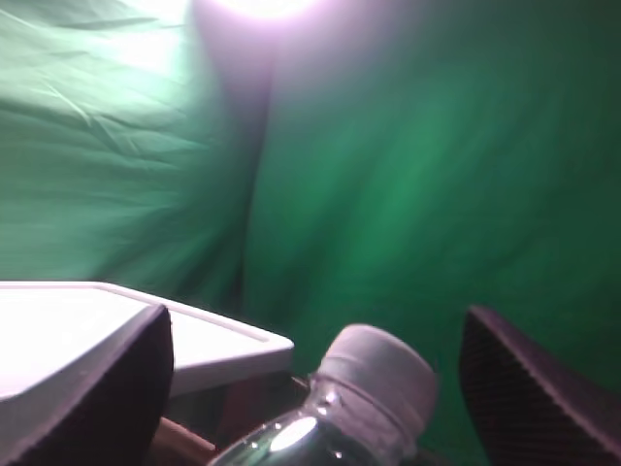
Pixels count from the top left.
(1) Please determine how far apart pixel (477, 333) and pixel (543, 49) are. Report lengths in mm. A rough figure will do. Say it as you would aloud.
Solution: four hundred seventeen millimetres
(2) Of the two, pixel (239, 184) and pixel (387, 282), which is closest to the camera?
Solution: pixel (387, 282)
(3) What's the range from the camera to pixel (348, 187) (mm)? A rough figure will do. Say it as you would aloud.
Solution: five hundred fifty-three millimetres
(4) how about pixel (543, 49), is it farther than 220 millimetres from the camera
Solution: yes
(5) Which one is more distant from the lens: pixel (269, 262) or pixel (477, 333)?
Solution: pixel (269, 262)
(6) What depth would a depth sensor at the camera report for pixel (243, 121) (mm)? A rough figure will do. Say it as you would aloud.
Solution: six hundred twelve millimetres
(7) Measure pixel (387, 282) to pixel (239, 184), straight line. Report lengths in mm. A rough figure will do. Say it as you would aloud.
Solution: two hundred thirty millimetres
